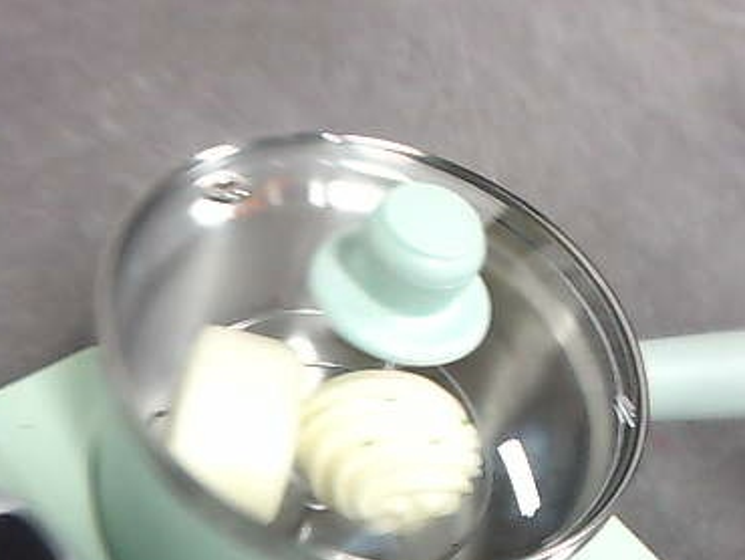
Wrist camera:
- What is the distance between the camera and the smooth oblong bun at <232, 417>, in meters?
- 0.261 m
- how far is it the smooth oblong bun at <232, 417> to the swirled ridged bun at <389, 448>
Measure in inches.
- 1.9 in
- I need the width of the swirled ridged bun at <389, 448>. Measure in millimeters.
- 57 mm
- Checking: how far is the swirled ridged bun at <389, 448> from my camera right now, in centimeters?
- 27.0 cm
